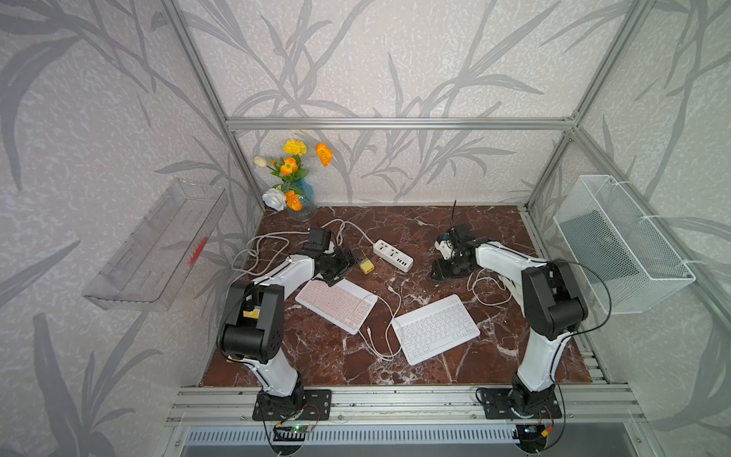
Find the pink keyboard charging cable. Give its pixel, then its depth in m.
(389, 359), 0.821 m
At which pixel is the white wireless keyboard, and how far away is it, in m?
(430, 330), 0.878 m
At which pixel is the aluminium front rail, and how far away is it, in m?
(189, 405), 0.766 m
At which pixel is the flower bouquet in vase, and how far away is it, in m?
(294, 195), 0.901 m
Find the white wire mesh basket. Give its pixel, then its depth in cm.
(640, 274), 60.3 cm
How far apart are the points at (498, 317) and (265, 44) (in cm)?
108.7
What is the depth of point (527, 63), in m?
0.843
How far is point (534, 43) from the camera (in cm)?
80.2
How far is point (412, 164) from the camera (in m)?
1.123
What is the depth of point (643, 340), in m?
0.736
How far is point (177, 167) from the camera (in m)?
0.777
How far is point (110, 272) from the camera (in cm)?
58.1
